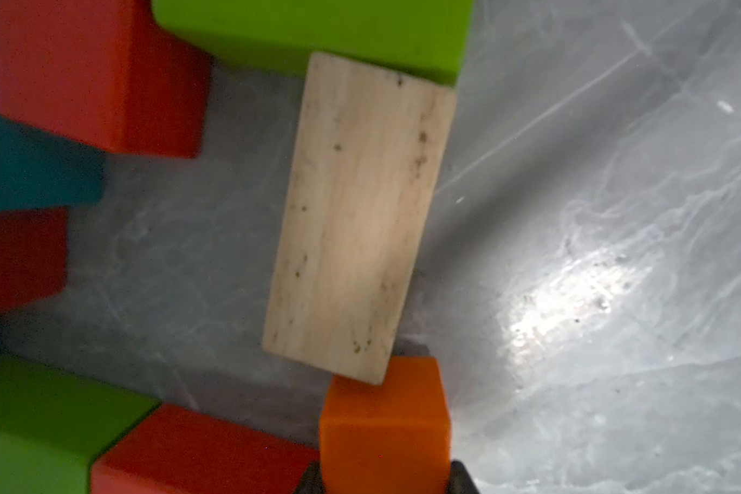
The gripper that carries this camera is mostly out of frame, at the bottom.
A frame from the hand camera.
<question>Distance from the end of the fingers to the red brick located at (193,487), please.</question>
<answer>0.056m</answer>
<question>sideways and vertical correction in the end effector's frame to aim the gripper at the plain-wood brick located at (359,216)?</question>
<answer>left 0.008m, then up 0.064m</answer>
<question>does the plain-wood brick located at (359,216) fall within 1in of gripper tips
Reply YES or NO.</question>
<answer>NO</answer>
